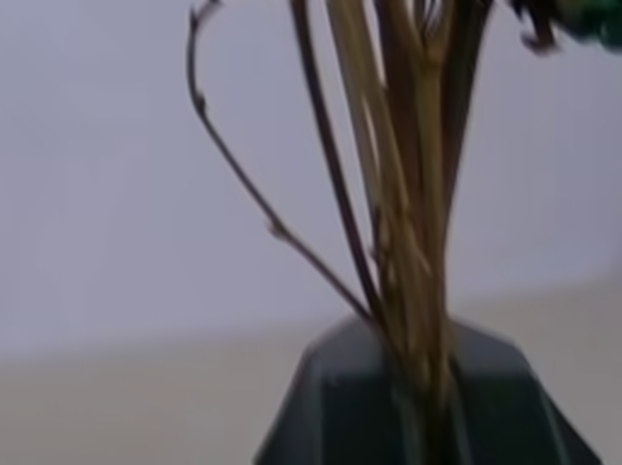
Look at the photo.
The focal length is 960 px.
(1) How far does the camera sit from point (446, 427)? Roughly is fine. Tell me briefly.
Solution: It's 7 centimeters away.
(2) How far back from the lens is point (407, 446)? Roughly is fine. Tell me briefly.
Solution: Roughly 7 centimeters from the viewpoint.
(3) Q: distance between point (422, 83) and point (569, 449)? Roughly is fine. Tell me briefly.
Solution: They're about 4 centimeters apart.
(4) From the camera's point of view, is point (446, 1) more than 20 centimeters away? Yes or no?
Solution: no
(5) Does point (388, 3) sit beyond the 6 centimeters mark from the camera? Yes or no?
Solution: yes
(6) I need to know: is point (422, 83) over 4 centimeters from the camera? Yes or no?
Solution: yes
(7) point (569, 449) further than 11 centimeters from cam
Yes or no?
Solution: no
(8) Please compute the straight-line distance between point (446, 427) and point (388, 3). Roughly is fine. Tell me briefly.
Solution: Just about 4 centimeters.
